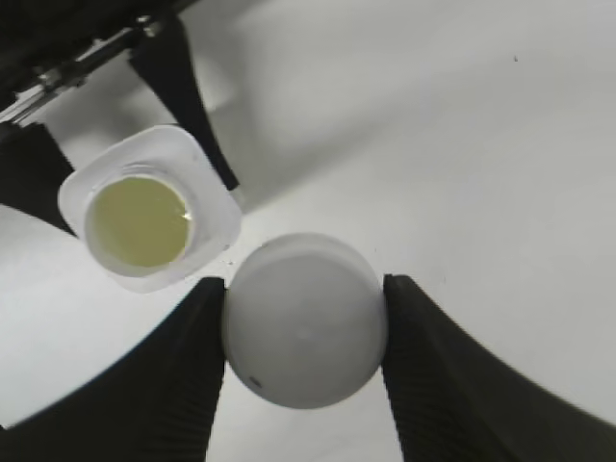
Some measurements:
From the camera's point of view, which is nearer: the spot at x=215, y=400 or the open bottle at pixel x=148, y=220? the spot at x=215, y=400
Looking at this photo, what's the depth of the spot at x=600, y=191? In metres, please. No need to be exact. about 0.29 meters
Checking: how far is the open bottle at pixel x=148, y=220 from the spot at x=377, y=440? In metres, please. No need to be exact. about 0.23 meters
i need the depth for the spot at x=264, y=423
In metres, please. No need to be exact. about 0.30 meters
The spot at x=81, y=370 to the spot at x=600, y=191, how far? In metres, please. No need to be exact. about 0.33 meters
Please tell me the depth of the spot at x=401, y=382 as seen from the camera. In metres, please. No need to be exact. about 0.10 meters
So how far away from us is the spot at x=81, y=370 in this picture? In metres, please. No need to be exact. about 0.29 meters
